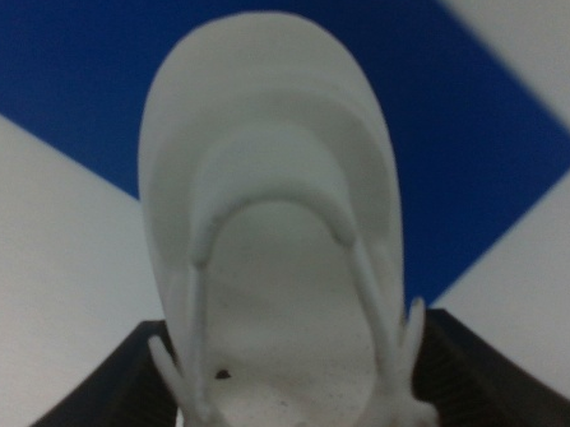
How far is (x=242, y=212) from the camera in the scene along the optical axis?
10.3cm

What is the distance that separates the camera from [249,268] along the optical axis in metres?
0.10

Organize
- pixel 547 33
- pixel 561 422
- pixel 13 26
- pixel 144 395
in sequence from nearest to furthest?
pixel 561 422, pixel 144 395, pixel 13 26, pixel 547 33

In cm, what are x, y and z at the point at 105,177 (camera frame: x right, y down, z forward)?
(-5.2, -1.0, 16.7)

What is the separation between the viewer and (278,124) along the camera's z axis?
12.6 centimetres

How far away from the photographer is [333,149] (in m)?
0.14

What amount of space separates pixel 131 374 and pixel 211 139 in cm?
5.4

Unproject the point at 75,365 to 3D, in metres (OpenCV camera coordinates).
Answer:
(-0.070, 0.051, 0.192)

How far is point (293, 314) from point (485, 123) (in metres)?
0.10

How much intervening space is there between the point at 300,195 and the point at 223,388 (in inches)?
1.56

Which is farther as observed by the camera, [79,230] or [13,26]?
[79,230]

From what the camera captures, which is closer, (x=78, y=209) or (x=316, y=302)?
(x=316, y=302)

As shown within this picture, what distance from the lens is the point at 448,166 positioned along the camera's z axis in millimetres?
183

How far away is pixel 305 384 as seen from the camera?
0.364 feet

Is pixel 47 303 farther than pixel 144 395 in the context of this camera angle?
Yes

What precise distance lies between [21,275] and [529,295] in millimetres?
174

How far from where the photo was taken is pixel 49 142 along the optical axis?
16.1 centimetres

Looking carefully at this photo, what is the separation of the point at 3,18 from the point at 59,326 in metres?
0.10

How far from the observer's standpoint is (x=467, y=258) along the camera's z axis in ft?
0.65

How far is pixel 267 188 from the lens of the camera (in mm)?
108

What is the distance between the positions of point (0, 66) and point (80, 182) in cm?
3.7

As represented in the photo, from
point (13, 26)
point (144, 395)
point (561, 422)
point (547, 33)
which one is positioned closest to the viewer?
point (561, 422)

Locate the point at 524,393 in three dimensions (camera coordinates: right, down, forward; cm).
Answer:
(3.4, 2.5, 8.2)
